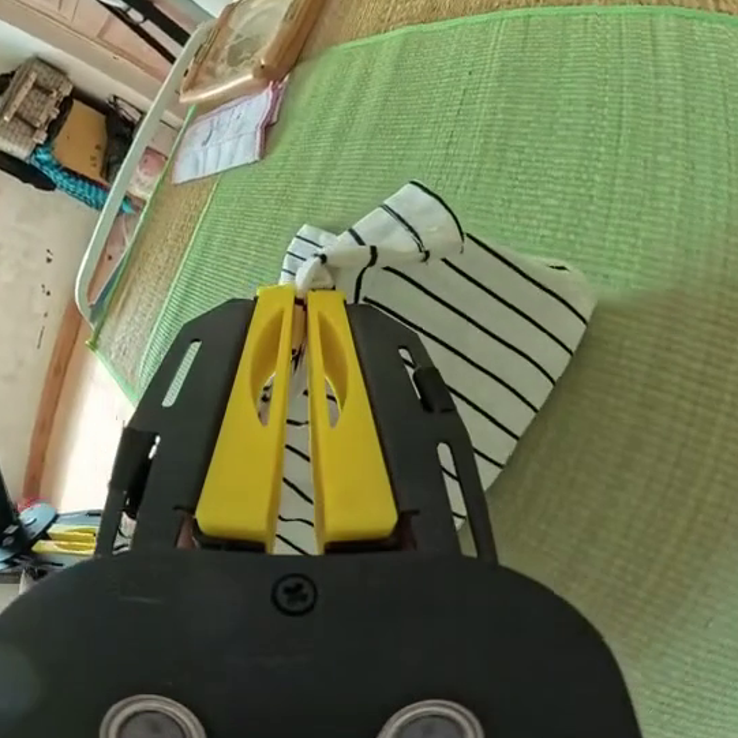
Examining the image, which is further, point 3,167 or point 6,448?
point 6,448

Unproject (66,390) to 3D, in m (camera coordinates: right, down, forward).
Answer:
(-2.501, 0.288, 2.576)

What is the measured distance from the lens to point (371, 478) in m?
0.07

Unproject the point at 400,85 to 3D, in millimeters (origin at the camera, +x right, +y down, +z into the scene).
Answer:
(61, -400, 455)

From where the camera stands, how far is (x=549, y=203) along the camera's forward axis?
345 millimetres

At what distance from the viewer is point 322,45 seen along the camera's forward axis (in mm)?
560

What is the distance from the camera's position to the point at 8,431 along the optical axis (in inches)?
94.90

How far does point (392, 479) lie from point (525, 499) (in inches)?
11.91

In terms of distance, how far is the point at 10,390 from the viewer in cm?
232.3

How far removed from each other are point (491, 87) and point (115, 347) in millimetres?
930

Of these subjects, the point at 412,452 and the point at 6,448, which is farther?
the point at 6,448

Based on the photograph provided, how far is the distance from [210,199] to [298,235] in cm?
32.3

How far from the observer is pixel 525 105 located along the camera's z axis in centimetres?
35.6

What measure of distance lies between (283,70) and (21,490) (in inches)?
163.18

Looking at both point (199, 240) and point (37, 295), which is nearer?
point (199, 240)

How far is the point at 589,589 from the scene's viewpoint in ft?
0.93

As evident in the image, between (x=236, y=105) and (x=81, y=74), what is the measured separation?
1749 mm

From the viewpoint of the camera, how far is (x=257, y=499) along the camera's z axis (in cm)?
6.6

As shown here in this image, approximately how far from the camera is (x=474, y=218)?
38.9cm

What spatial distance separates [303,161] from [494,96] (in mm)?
315

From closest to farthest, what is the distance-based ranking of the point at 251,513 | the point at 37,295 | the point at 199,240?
the point at 251,513
the point at 199,240
the point at 37,295

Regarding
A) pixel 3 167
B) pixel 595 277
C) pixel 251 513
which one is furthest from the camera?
pixel 3 167

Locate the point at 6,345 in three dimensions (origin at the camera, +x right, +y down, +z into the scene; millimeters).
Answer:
(-2886, -53, 2186)
